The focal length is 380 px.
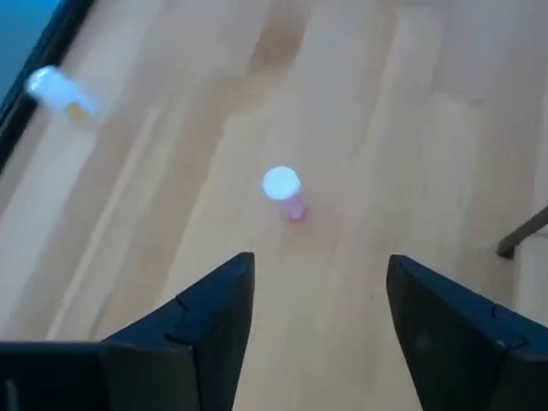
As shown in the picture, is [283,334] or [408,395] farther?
[283,334]

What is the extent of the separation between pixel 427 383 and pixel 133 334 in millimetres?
63

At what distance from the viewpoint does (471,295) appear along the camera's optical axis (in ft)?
0.25

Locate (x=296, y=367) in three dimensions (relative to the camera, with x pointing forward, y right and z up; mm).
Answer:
(296, 18, -127)

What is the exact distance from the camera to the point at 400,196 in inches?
12.69

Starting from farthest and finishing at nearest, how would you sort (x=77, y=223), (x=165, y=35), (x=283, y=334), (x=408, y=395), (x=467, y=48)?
(x=165, y=35), (x=77, y=223), (x=467, y=48), (x=283, y=334), (x=408, y=395)

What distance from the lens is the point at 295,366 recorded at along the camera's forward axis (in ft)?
0.97

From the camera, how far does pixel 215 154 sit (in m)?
0.38

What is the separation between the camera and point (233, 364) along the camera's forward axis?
81mm

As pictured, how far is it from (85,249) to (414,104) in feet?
1.13

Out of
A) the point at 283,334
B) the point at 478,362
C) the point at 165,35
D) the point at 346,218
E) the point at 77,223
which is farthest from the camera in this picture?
the point at 165,35

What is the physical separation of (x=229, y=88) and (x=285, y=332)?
9.97 inches

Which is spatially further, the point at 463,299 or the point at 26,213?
the point at 26,213

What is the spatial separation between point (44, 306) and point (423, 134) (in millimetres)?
388

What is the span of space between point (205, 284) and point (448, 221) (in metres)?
0.28

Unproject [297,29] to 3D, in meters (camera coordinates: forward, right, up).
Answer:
(0.409, 0.026, 0.191)

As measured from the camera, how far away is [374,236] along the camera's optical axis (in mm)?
316

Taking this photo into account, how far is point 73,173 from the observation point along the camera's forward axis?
0.41 meters

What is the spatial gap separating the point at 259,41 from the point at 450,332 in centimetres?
40.3

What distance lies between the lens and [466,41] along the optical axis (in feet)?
1.18

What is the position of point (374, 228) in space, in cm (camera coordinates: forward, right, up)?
(31.8, 8.5, -1.9)

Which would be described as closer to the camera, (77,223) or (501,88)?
(501,88)

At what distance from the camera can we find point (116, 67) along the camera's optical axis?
450mm
